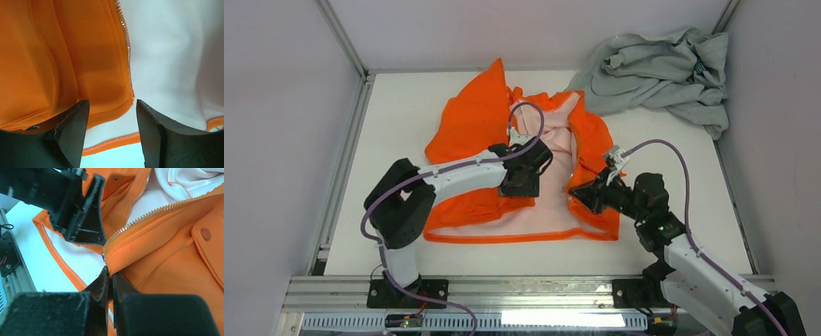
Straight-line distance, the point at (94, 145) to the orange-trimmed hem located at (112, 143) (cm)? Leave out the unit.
2.9

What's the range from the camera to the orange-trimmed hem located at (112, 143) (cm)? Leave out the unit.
22.6

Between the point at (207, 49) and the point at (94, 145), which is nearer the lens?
point at (207, 49)

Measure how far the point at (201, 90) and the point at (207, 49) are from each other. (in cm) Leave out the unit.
6.5

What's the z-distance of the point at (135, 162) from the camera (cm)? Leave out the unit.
25.8

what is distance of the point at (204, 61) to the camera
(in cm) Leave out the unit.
19.3

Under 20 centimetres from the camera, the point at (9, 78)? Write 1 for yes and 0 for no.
1

